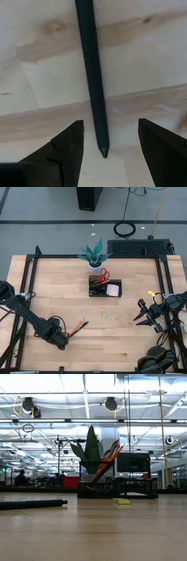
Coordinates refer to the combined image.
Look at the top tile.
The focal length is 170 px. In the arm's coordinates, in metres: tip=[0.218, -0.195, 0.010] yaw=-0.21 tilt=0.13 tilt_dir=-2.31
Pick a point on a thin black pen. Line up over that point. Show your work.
Thin black pen: pixel (93, 78)
Spot straight below the gripper: (109, 104)
Offset right in the picture ≈ -0.012 m
Offset up in the picture ≈ 0.023 m
Picture right, in the arm's axes = (cos(yaw), sin(yaw)) = (cos(-0.21), sin(-0.21)) = (0.978, -0.208)
Picture up, in the arm's axes = (-sin(yaw), cos(yaw)) = (0.208, 0.978)
Move = offset right · picture right + offset up · picture up = -0.012 · (0.978, -0.208) + 0.023 · (0.208, 0.978) = (-0.007, 0.025) m
New position = tip + move = (0.218, -0.195) + (-0.007, 0.025) = (0.211, -0.170) m
Distance to move = √((-0.007)² + 0.025²) = 0.026 m
Lined up before moving (within 0.02 m)? 0.026 ≥ 0.02, so no
